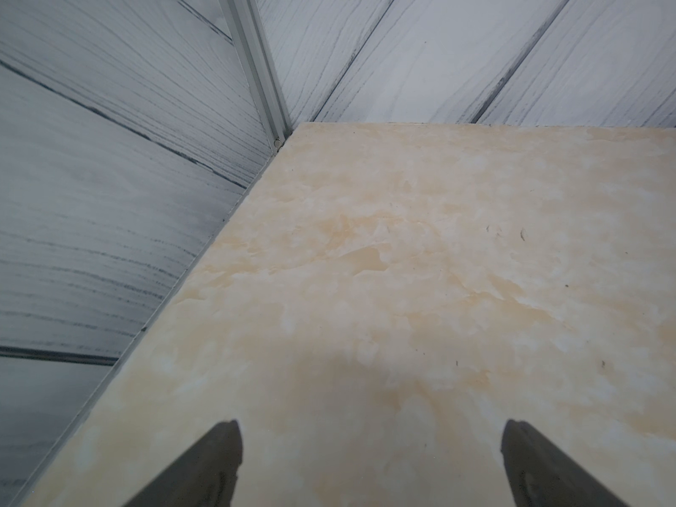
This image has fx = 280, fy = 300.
Could you check which is nearer to the camera, pixel (92, 118) or pixel (656, 482)? Pixel (656, 482).
In the actual world, pixel (475, 232) is how far from pixel (396, 167)? Approximately 11.7 centimeters.
what depth is pixel (396, 167) at Approximately 31.2 centimeters.
Judging from the image, how far is pixel (656, 482) from pixel (585, 326)? Approximately 7.9 centimeters.
What distance separates pixel (663, 110) from pixel (588, 60)? Approximately 10.2 centimeters.
Quick one: depth of pixel (588, 60)? Approximately 28.0 centimeters.
For this photo, is pixel (475, 232) or pixel (585, 326) closer to the camera? Pixel (585, 326).
